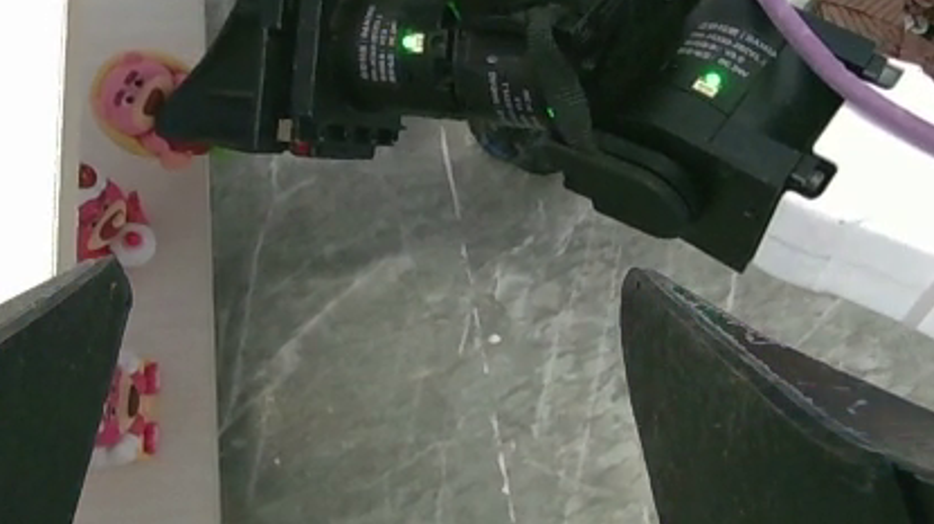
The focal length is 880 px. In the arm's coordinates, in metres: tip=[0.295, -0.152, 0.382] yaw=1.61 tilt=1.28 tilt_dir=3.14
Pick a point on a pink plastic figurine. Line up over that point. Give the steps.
Pink plastic figurine: at (133, 82)
Where the gripper would land: (306, 465)
Gap right in the image: about -0.098 m
Gap up in the image: about 0.173 m
Image right, in the arm's axes = (cos(yaw), sin(yaw)) = (cos(1.61), sin(1.61)) = (-0.039, 0.999)
Image up, in the arm's axes = (-sin(yaw), cos(yaw)) = (-0.999, -0.039)
Move = gap right * image right + gap up * image up = -0.098 * (-0.039, 0.999) + 0.173 * (-0.999, -0.039) = (-0.169, -0.105) m
Goal = tip + move = (0.295, -0.152) + (-0.169, -0.105) = (0.126, -0.257) m
Length of the move = sqrt((-0.169)^2 + (-0.105)^2) = 0.199 m
Lined up before the move (within 0.02 m)? 0.199 >= 0.02, so no
